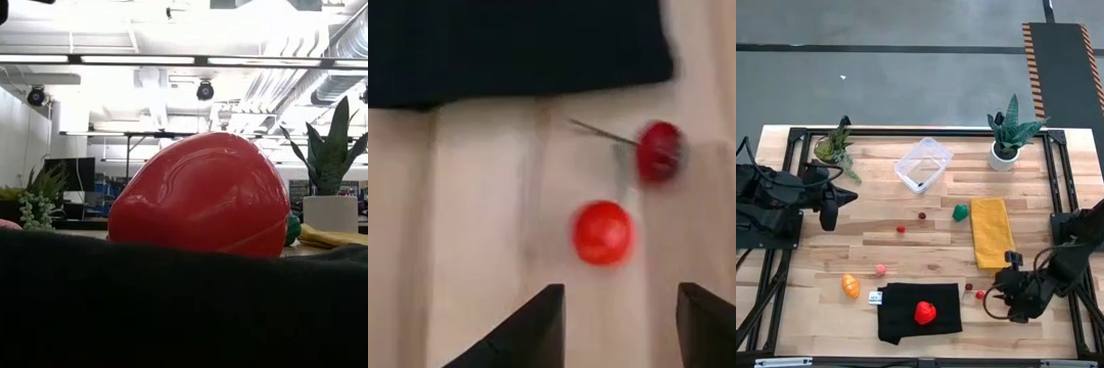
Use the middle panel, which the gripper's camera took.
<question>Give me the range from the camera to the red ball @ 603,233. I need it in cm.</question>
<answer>16 cm.</answer>
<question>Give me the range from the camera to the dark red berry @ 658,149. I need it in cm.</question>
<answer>17 cm.</answer>
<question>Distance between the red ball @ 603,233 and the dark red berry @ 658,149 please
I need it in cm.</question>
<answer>4 cm.</answer>
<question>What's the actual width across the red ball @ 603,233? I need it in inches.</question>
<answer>1 in.</answer>
